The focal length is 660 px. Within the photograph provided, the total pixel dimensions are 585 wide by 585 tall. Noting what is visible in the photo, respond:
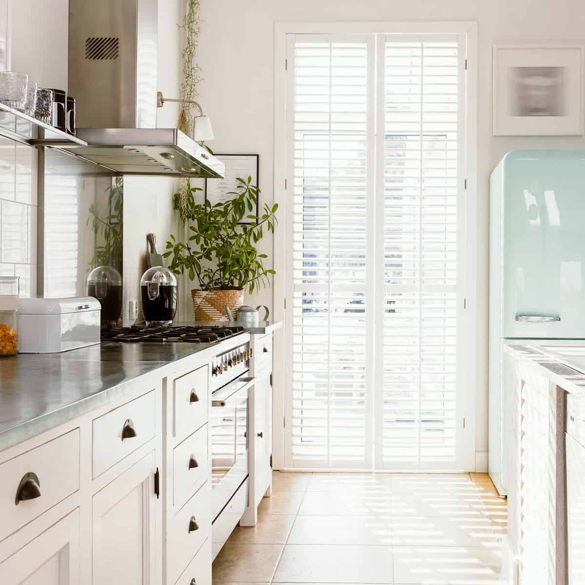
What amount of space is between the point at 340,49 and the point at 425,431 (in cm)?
235

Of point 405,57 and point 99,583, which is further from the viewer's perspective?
point 405,57

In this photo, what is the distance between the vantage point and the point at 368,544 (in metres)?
2.83

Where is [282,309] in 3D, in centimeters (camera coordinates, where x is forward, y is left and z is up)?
(404, 6, -11)

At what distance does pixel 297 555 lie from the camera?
271 centimetres

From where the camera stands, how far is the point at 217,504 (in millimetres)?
2373

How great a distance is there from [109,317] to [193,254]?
1.10 m

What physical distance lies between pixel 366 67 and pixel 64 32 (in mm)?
2033

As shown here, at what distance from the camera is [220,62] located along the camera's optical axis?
406 cm

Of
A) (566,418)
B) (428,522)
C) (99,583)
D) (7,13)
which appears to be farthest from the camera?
(428,522)

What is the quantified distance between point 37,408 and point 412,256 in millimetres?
3216

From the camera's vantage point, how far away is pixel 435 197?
157 inches

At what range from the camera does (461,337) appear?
396 cm

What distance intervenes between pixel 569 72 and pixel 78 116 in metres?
2.89

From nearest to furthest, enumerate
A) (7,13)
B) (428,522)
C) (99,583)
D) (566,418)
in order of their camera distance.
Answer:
(99,583) → (566,418) → (7,13) → (428,522)

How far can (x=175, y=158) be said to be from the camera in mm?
2658

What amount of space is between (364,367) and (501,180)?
134 centimetres

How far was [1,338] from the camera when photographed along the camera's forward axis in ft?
5.67

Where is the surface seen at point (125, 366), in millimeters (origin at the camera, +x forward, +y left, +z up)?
(1581, 400, -176)

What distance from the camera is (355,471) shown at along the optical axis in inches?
156

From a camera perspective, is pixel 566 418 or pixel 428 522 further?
pixel 428 522

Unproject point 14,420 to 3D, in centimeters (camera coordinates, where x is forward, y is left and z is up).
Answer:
(92, 38, -18)

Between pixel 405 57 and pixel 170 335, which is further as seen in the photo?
pixel 405 57
